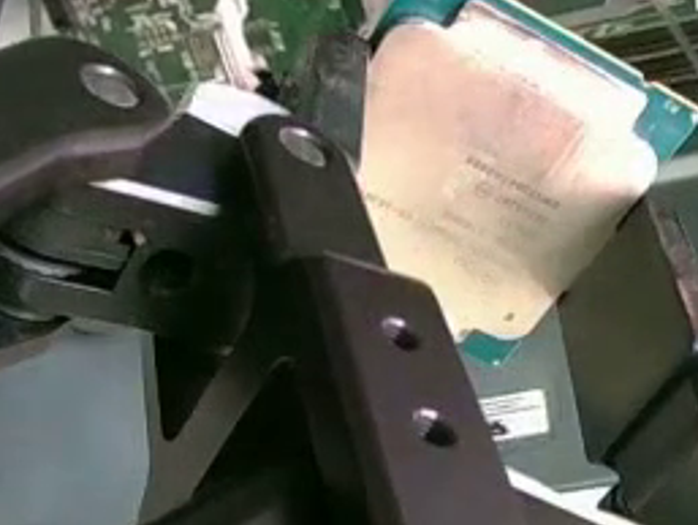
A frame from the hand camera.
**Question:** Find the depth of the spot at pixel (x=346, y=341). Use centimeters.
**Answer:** It's 8.3 cm away.

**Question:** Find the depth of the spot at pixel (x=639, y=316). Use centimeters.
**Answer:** It's 13.6 cm away.

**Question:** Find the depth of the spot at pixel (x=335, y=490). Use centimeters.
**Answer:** It's 7.7 cm away.

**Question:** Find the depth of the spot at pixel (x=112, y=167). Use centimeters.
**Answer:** It's 10.0 cm away.

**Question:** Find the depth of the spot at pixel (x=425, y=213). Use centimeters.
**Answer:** It's 14.9 cm away.

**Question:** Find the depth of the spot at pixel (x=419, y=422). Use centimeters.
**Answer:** It's 8.1 cm away.

